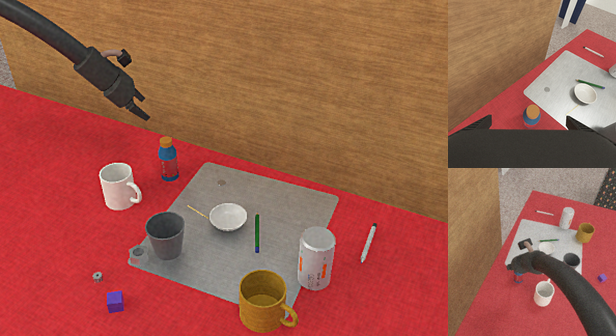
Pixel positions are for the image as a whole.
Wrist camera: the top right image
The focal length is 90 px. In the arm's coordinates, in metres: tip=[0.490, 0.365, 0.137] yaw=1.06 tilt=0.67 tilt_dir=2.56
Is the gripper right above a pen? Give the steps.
Pen: pixel (590, 84)
Where the gripper would land if lowered vertically: (525, 133)
Gap right in the picture ≈ 0.273 m
Gap up in the picture ≈ 0.190 m
Picture right, in the arm's axes = (cos(yaw), sin(yaw)) = (cos(1.06), sin(1.06)) = (0.489, 0.872)
Picture up, in the arm's axes = (-sin(yaw), cos(yaw)) = (-0.872, 0.489)
Move = gap right * picture right + gap up * picture up = 0.273 * (0.489, 0.872) + 0.190 * (-0.872, 0.489) = (-0.032, 0.331) m
Target = tip + move = (0.490, 0.365) + (-0.032, 0.331) = (0.458, 0.696) m
Length of the move = sqrt((-0.032)^2 + 0.331^2) = 0.333 m
Lined up (within 0.02 m)? 0.333 >= 0.02, so no
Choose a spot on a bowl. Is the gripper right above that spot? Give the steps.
Bowl: pixel (585, 93)
Where the gripper would land if lowered vertically: (525, 133)
Gap right in the picture ≈ 0.237 m
Gap up in the picture ≈ 0.146 m
Picture right, in the arm's axes = (cos(yaw), sin(yaw)) = (cos(1.06), sin(1.06)) = (0.489, 0.872)
Picture up, in the arm's axes = (-sin(yaw), cos(yaw)) = (-0.872, 0.489)
Move = gap right * picture right + gap up * picture up = 0.237 * (0.489, 0.872) + 0.146 * (-0.872, 0.489) = (-0.011, 0.278) m
Target = tip + move = (0.490, 0.365) + (-0.011, 0.278) = (0.479, 0.643) m
Length of the move = sqrt((-0.011)^2 + 0.278^2) = 0.278 m
Lined up (within 0.02 m)? 0.278 >= 0.02, so no
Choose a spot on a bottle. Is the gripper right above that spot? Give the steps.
Bottle: pixel (532, 115)
Where the gripper would land if lowered vertically: (525, 133)
Gap right in the picture ≈ 0.011 m
Gap up in the picture ≈ 0.027 m
Picture right, in the arm's axes = (cos(yaw), sin(yaw)) = (cos(1.06), sin(1.06)) = (0.489, 0.872)
Picture up, in the arm's axes = (-sin(yaw), cos(yaw)) = (-0.872, 0.489)
Move = gap right * picture right + gap up * picture up = 0.011 * (0.489, 0.872) + 0.027 * (-0.872, 0.489) = (-0.018, 0.023) m
Target = tip + move = (0.490, 0.365) + (-0.018, 0.023) = (0.472, 0.388) m
Length of the move = sqrt((-0.018)^2 + 0.023^2) = 0.029 m
Lined up (within 0.02 m)? 0.029 >= 0.02, so no
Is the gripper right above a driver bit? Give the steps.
Driver bit: pixel (572, 110)
Where the gripper would land if lowered vertically: (525, 133)
Gap right in the picture ≈ 0.166 m
Gap up in the picture ≈ 0.076 m
Picture right, in the arm's axes = (cos(yaw), sin(yaw)) = (cos(1.06), sin(1.06)) = (0.489, 0.872)
Picture up, in the arm's axes = (-sin(yaw), cos(yaw)) = (-0.872, 0.489)
Move = gap right * picture right + gap up * picture up = 0.166 * (0.489, 0.872) + 0.076 * (-0.872, 0.489) = (0.015, 0.182) m
Target = tip + move = (0.490, 0.365) + (0.015, 0.182) = (0.505, 0.547) m
Length of the move = sqrt(0.015^2 + 0.182^2) = 0.183 m
Lined up (within 0.02 m)? 0.183 >= 0.02, so no
